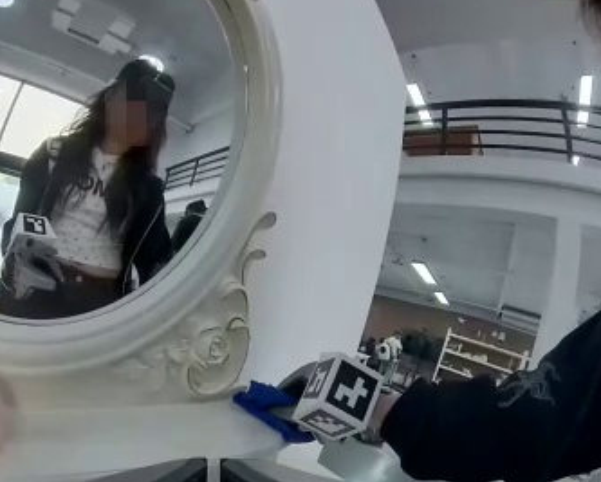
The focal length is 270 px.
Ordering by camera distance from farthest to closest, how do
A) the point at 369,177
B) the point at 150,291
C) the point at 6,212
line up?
the point at 369,177, the point at 150,291, the point at 6,212

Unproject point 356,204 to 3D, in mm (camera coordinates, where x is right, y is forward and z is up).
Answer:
(140, 723, 91)

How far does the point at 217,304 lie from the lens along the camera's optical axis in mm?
362

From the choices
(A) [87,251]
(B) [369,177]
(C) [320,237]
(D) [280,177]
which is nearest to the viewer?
(A) [87,251]

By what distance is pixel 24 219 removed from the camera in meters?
0.199

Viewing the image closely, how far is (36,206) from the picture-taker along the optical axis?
21.2cm

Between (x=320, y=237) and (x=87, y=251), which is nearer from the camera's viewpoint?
(x=87, y=251)

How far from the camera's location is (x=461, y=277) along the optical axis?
4.337 m

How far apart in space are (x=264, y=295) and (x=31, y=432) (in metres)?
0.373

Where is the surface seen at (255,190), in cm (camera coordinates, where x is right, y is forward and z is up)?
(-6.3, 40.4, 7.5)

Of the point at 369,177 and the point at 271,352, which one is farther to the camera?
the point at 369,177

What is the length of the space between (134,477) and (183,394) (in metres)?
0.314

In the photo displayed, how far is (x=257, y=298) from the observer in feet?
1.397

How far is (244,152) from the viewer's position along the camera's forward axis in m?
0.409

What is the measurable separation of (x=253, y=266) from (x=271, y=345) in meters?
0.160

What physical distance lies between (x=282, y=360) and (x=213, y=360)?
0.606 ft

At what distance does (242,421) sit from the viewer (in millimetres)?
337

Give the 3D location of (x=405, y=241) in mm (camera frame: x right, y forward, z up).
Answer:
(1586, 4295, 40)

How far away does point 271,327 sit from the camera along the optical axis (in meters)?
0.462

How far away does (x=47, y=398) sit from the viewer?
17.3cm

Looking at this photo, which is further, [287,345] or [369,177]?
[369,177]

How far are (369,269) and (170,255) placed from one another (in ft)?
2.074

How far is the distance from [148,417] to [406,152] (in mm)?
3650
